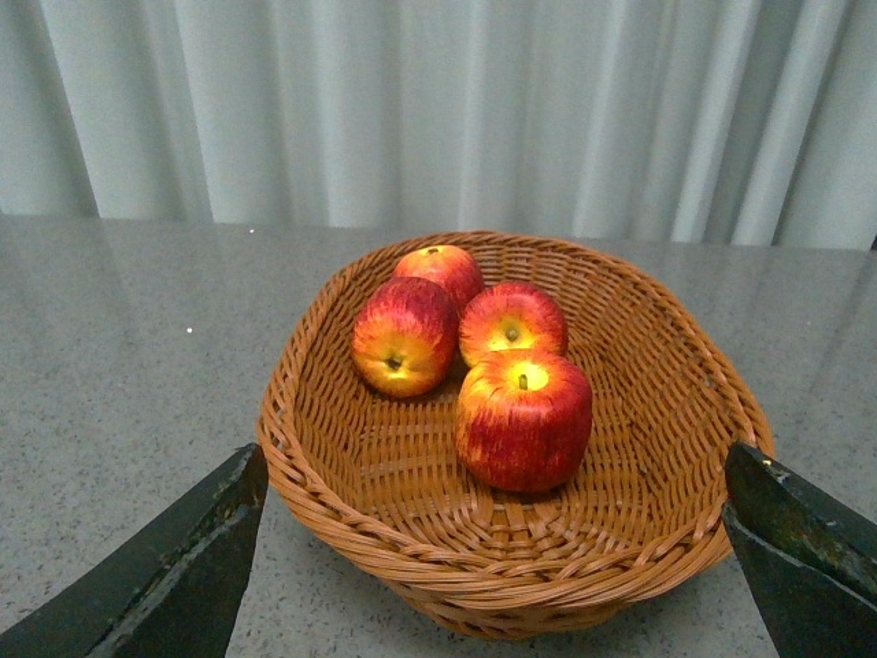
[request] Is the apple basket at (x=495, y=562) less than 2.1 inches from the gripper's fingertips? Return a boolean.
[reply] false
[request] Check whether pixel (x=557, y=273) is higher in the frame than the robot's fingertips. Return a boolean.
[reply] true
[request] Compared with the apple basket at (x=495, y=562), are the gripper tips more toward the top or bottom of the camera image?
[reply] top
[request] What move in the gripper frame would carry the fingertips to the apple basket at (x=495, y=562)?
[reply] 0.4 inches right, 3.4 inches down, 1.6 inches forward
